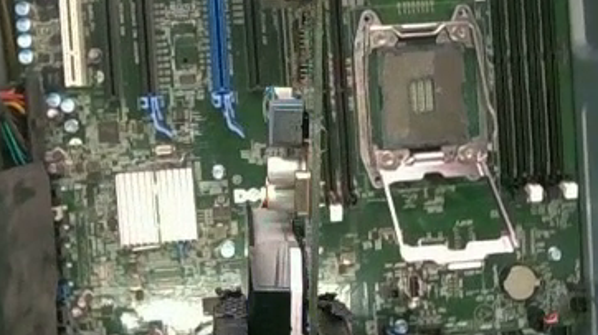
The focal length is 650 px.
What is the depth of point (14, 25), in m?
0.373
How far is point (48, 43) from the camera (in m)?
0.371
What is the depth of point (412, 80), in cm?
37.7
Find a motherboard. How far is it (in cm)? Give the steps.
Pixel: (185, 80)
Edge pixels: (46, 108), (569, 57)
Span in pixels = sqrt((569 - 46)^2 + (108 - 57)^2) = 525 px
Actual span: about 30.5 cm
Depth = focal length * actual span / span in pixels = 650 * 30.5 / 525 = 37.8 cm
